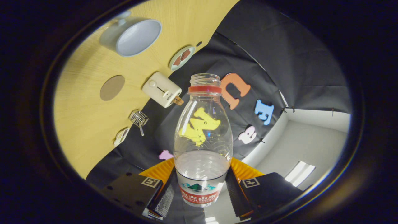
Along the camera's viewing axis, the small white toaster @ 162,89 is 0.418 m out.
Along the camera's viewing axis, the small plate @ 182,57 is 0.505 m out.
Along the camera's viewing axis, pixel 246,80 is 0.857 m out.
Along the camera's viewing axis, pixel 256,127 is 1.116 m out.
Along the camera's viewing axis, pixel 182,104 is 0.802 m out.
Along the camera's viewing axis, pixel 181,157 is 0.087 m out.
